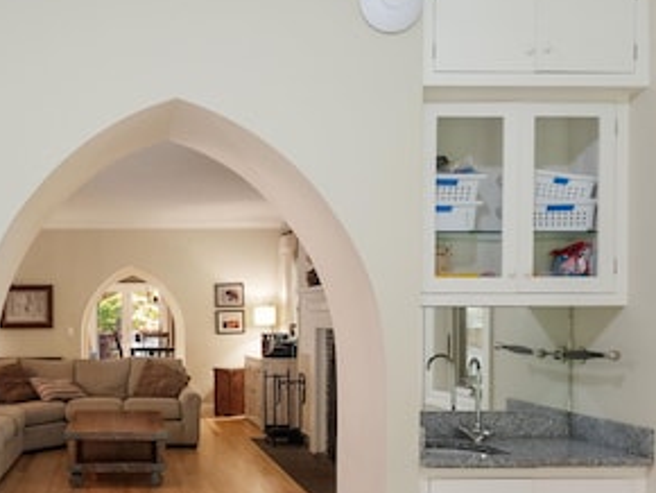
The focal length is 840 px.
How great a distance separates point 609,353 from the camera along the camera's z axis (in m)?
3.33

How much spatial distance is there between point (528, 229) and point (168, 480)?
4.74m

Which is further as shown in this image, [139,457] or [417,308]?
[139,457]

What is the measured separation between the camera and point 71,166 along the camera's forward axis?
3030 millimetres

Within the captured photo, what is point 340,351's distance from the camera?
359cm

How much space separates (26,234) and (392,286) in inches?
54.9

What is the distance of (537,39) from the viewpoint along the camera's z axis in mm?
3165

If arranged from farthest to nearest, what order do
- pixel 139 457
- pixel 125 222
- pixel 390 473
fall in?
pixel 125 222 > pixel 139 457 > pixel 390 473

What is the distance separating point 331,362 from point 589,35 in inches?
237

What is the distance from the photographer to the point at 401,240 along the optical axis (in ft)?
10.0

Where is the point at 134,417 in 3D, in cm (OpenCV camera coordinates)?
(-175, 154, 736)

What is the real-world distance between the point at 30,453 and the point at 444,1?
664cm

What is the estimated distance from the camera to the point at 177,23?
2974mm

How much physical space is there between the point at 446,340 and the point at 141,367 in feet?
20.6

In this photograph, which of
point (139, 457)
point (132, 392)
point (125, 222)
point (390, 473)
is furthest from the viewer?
point (125, 222)

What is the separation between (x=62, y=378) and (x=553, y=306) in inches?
274

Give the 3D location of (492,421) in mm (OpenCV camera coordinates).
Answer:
(647, 713, 3473)

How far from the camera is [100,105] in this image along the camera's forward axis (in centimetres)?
289

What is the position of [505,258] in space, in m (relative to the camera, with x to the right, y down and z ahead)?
(0.62, 0.06, 3.18)

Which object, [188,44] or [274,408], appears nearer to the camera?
[188,44]

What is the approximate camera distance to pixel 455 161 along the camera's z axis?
3.25 meters

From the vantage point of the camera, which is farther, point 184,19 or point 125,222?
point 125,222

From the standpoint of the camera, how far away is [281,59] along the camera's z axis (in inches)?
119
